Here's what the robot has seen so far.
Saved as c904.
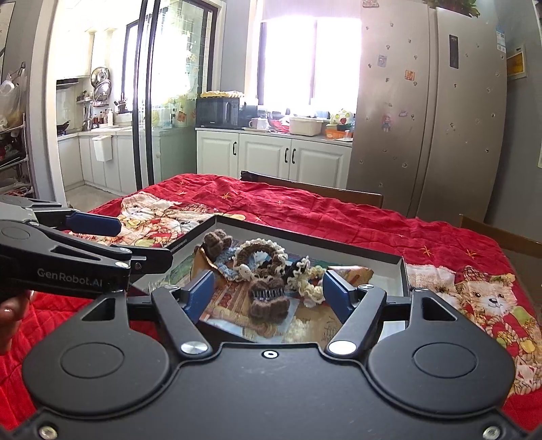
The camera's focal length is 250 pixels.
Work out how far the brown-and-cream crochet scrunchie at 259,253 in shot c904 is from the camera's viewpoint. approximately 35.3 cm
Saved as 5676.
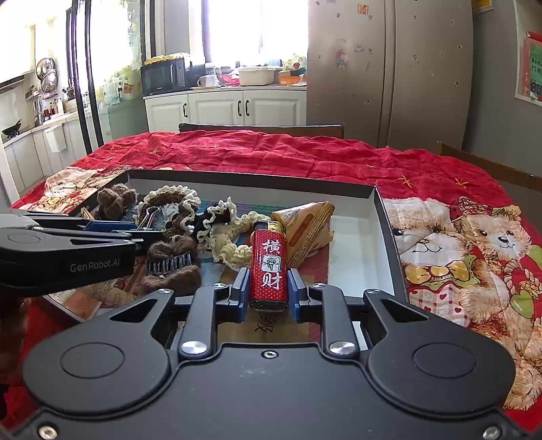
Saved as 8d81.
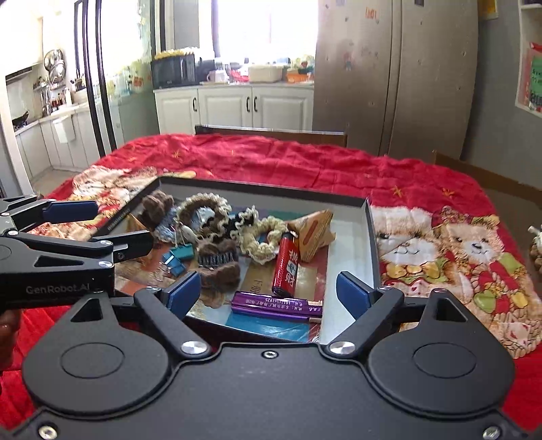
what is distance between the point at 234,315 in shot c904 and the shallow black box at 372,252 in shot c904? approximately 21.8 cm
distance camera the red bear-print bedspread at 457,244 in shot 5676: approximately 21.8 cm
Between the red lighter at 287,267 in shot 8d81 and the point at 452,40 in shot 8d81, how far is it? approximately 145.5 cm
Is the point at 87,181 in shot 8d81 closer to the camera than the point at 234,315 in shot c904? nope
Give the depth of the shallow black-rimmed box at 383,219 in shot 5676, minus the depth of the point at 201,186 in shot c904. -47.7 cm
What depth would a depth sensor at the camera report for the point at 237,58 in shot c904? approximately 212.6 cm
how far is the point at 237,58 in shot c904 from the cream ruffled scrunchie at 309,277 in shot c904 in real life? approximately 243.3 cm
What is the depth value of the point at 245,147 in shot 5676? approximately 46.7 cm
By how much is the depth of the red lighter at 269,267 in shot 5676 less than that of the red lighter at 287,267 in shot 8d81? 10.6 cm
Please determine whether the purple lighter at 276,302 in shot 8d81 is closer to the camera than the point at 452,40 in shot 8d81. yep
